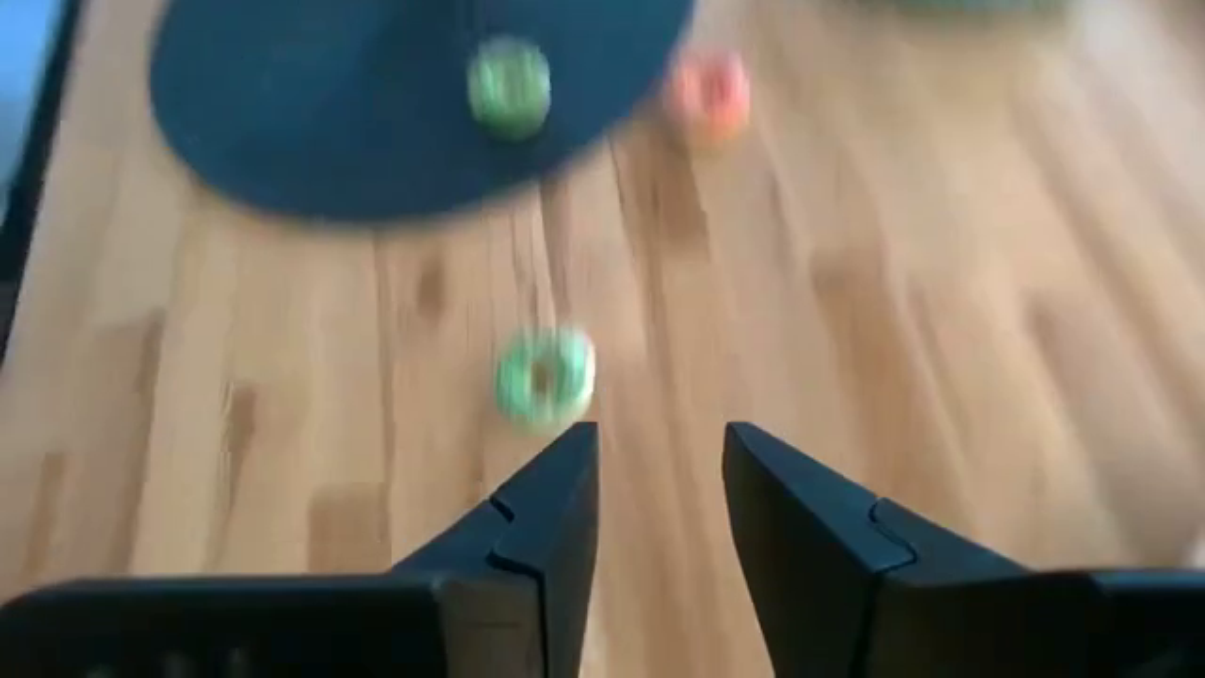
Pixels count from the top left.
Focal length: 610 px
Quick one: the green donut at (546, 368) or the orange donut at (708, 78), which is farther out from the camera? The orange donut
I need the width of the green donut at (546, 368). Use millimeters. 46 mm
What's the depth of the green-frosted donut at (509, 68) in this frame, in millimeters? 353 mm
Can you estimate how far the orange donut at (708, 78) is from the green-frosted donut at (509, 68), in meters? 0.115 m
